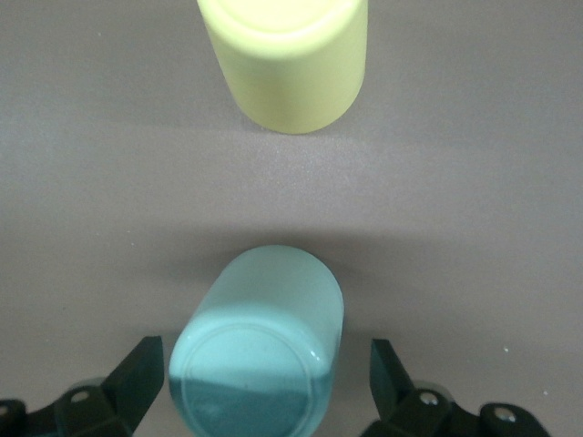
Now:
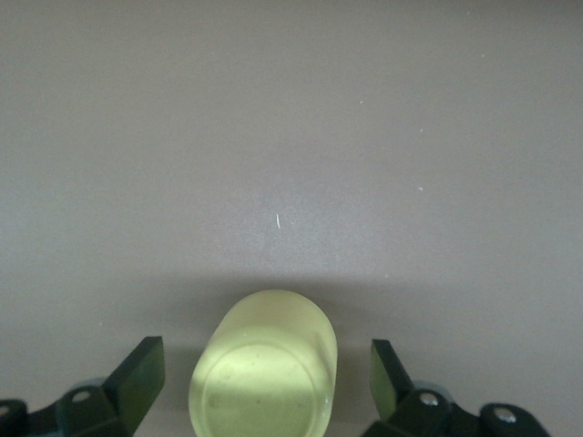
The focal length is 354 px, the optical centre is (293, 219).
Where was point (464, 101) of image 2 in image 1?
out of view
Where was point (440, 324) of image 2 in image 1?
[485, 33]
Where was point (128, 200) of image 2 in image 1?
out of view
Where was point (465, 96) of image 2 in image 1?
out of view
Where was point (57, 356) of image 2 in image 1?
[55, 69]
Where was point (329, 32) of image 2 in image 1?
out of view
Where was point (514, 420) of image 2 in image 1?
on the gripper
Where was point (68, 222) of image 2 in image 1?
out of view
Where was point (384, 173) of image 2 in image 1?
out of view
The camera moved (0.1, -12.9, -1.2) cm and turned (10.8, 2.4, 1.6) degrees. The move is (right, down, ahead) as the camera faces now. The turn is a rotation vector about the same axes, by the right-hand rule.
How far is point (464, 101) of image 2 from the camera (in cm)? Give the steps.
In image 1: out of view, so can't triangulate
Depth by eye ≈ 23.6 cm
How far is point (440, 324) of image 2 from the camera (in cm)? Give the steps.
In image 1: (485, 33)
Lens distortion: small
Corrected for the turn = (485, 33) rotated by (-10.8, -2.4, -1.6) degrees = (449, 110)
Shift in y = 110 - 324 = -214 px
Pixels from centre = 110 - 219 = -109 px
Depth = (focal length * move down - pixels from centre * move ahead) / shift = (354 * (-12.9) - (-109) * (-1.2)) / (-214) = (-4566.6 - 130.8) / (-214) = -4697.4 / (-214) = 22.0 cm
